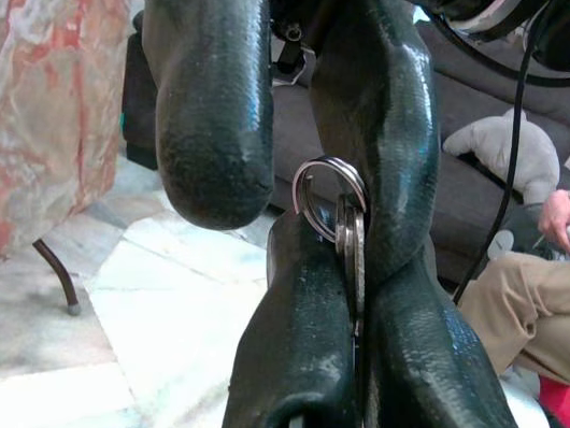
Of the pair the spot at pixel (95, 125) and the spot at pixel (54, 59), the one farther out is the spot at pixel (95, 125).
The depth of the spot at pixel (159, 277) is 113.7 centimeters.
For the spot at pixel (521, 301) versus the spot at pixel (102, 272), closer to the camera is the spot at pixel (521, 301).
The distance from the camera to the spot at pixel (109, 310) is 99.4 centimeters.
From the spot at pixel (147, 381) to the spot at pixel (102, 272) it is 31.8 centimeters.
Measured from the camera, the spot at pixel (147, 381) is 88.7 centimeters away.
